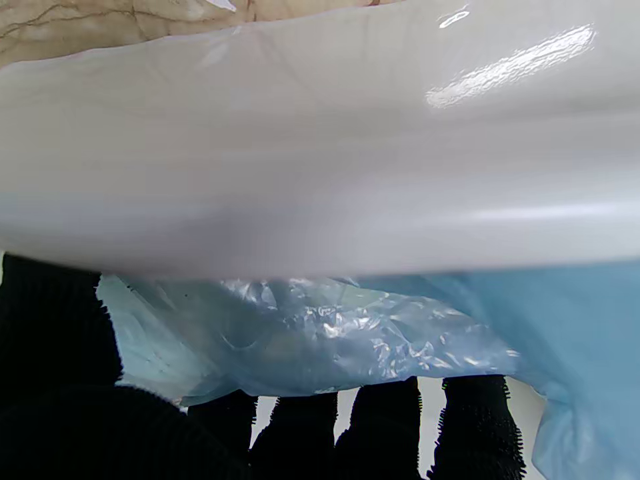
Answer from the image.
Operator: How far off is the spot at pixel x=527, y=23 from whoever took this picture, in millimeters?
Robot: 137 millimeters
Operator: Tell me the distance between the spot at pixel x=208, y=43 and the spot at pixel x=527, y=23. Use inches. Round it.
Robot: 5 inches
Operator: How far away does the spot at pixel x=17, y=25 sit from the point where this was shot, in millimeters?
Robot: 132 millimeters
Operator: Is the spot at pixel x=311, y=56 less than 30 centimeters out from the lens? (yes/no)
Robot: yes
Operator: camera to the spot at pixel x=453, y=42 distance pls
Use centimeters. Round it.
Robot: 14 centimeters
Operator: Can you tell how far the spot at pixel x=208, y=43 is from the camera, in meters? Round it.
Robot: 0.14 meters
